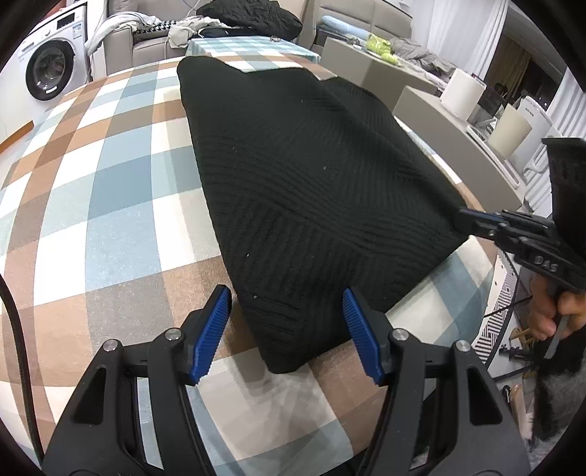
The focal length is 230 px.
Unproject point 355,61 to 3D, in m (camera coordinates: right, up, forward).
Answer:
(0.277, 0.751, 0.745)

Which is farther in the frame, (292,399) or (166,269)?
(166,269)

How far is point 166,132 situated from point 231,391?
0.286m

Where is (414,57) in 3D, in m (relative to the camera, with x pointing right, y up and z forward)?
(1.576, 2.287, 1.944)

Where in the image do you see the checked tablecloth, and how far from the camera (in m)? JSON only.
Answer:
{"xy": [108, 205], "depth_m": 0.165}

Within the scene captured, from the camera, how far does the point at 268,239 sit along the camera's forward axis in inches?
5.33

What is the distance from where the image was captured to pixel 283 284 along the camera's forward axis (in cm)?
12.9

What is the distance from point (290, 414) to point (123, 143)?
325 millimetres

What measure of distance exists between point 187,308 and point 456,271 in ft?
0.879

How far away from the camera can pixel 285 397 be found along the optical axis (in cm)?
12.2

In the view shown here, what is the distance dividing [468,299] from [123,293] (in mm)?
325

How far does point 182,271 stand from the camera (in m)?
0.155

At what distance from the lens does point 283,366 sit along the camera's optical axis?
0.116m

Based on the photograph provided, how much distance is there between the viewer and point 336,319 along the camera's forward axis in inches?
5.27

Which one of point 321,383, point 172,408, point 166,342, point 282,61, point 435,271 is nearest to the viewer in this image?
point 172,408

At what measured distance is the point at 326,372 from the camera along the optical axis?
5.39 inches

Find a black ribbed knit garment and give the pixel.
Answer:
(312,176)

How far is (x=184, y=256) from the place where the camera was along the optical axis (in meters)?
0.161

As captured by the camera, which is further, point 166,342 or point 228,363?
point 228,363

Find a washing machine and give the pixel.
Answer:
[53, 65]
